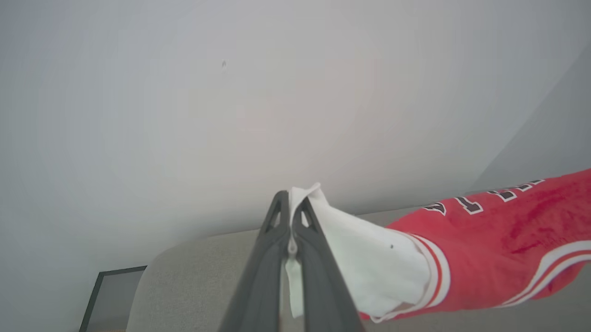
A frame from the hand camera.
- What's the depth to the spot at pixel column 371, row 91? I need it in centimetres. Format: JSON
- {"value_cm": 43.1}
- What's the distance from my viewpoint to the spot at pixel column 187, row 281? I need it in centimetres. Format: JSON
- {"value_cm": 42.5}
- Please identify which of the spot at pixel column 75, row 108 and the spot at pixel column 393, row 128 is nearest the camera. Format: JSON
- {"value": "spot at pixel column 75, row 108"}
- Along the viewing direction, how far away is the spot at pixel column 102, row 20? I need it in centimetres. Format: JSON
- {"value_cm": 29.4}
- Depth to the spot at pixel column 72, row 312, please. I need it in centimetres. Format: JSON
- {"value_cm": 60.7}
